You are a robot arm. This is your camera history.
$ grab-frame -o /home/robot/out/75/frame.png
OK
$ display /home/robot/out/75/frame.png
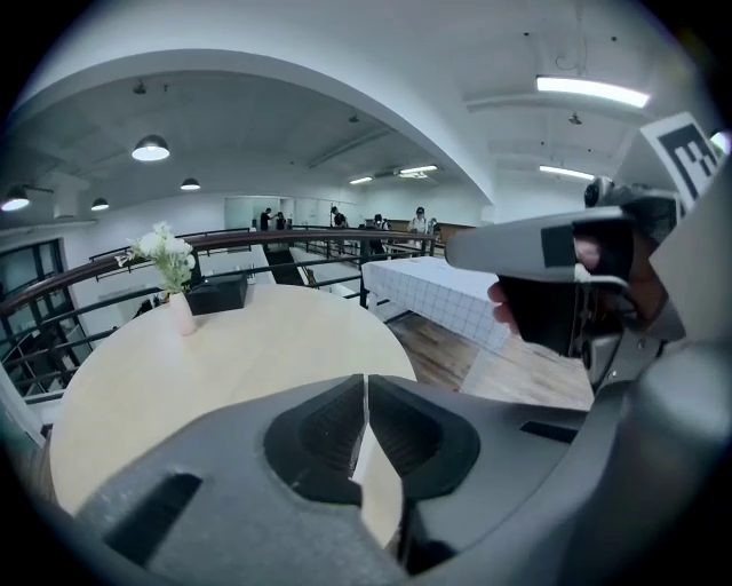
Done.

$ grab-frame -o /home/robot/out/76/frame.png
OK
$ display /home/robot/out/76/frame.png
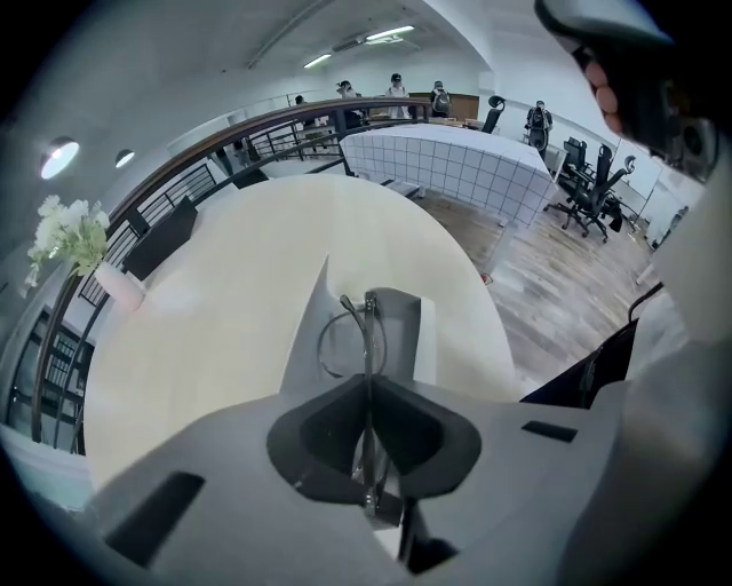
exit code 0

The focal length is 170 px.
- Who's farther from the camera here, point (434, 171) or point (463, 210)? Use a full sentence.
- Out of point (434, 171) and point (463, 210), the one further from the camera is point (463, 210).
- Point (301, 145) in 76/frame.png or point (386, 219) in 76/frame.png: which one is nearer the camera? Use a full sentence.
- Weighing point (301, 145) in 76/frame.png against point (386, 219) in 76/frame.png for camera distance, the nearer is point (386, 219) in 76/frame.png.
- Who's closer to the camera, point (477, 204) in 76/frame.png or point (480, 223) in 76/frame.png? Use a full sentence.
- Of point (477, 204) in 76/frame.png and point (480, 223) in 76/frame.png, nearest the camera position is point (477, 204) in 76/frame.png.
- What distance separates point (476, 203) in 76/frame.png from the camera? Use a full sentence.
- From the lens, point (476, 203) in 76/frame.png is about 60.7 cm away.
